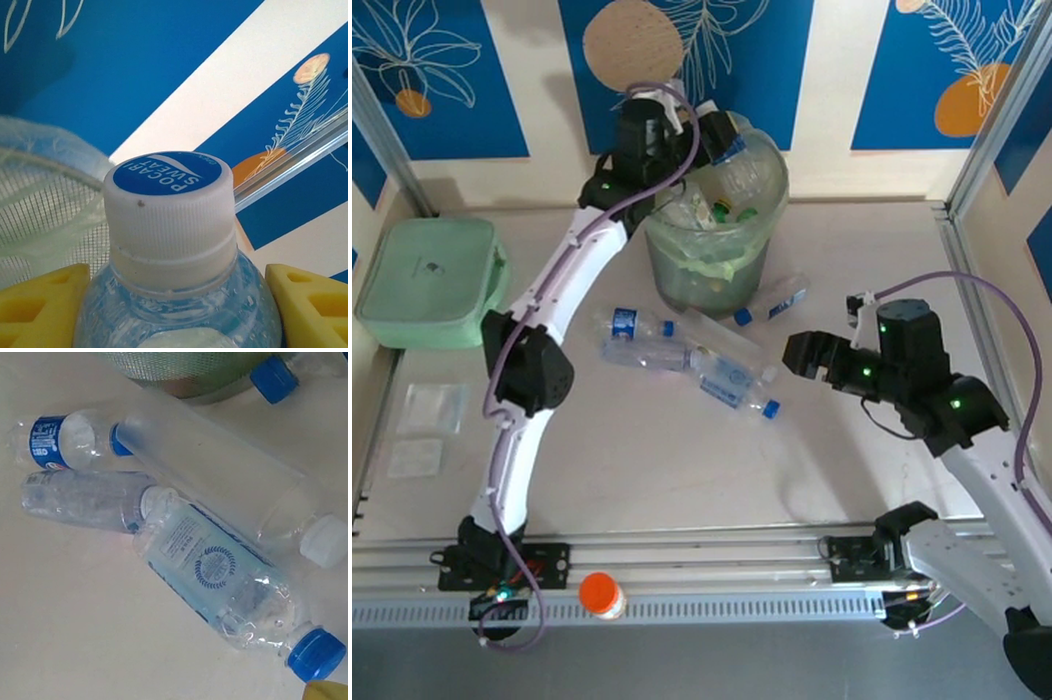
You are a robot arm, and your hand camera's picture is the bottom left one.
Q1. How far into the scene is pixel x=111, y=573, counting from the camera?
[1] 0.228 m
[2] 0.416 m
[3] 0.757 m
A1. 2

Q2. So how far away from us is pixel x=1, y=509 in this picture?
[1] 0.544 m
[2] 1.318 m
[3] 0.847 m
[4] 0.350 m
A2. 1

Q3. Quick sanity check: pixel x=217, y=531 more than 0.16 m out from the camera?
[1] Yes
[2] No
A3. 1

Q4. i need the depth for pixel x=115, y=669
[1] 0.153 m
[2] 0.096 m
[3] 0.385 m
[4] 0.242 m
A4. 3

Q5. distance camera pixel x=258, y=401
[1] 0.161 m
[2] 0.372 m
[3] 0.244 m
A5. 2

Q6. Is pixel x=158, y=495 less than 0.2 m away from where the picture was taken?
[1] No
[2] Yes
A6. 1

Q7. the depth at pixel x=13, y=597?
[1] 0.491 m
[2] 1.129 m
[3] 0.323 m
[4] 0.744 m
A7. 1

